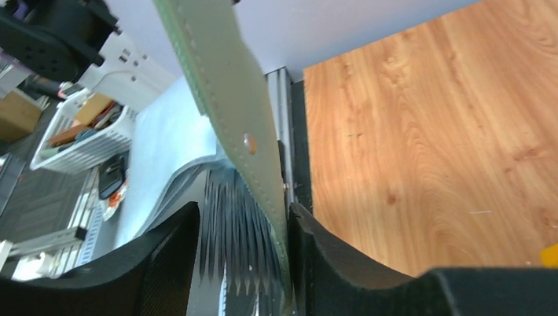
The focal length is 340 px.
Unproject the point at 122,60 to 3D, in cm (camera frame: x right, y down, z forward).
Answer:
(-16.7, -10.4, 35.0)

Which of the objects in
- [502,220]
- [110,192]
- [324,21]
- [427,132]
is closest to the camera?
[502,220]

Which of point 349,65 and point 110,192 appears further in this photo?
point 110,192

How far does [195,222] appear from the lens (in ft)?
0.439

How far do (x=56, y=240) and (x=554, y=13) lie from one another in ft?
3.381

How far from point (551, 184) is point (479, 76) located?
196mm

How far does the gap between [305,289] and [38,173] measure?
11.854 ft

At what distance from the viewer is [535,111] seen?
0.464m

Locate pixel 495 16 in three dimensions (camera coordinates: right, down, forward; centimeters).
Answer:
(35.6, -23.4, 58.2)

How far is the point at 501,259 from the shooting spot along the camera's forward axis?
38.6 centimetres

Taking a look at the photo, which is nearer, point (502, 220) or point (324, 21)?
point (502, 220)

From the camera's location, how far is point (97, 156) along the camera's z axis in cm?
82.9

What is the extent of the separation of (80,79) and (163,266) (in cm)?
32.8

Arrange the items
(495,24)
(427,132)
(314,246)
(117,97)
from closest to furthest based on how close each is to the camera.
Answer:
(314,246)
(117,97)
(427,132)
(495,24)

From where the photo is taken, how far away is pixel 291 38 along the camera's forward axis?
0.704 metres

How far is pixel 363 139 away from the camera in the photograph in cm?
55.8

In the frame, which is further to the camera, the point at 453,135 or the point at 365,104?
the point at 365,104

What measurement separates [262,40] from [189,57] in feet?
2.165

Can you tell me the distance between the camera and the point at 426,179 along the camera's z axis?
0.475 meters

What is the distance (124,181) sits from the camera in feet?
2.511

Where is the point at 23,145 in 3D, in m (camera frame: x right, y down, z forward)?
(-2.726, -0.140, 3.421)

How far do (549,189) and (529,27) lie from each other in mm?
280

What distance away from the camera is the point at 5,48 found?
304 mm
